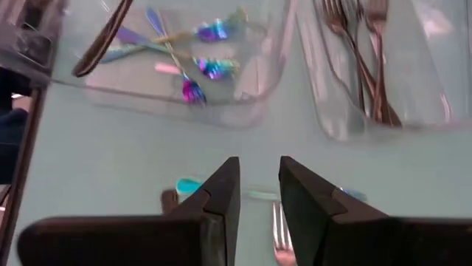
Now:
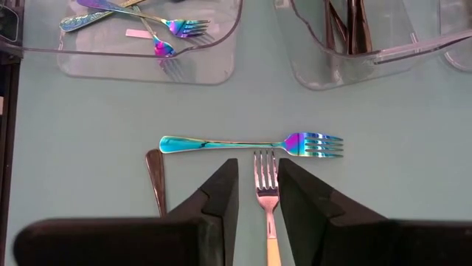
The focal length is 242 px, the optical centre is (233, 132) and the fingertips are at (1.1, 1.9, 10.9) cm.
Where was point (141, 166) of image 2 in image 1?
[154, 205]
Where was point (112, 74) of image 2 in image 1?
[137, 109]
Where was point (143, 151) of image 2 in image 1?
[158, 189]
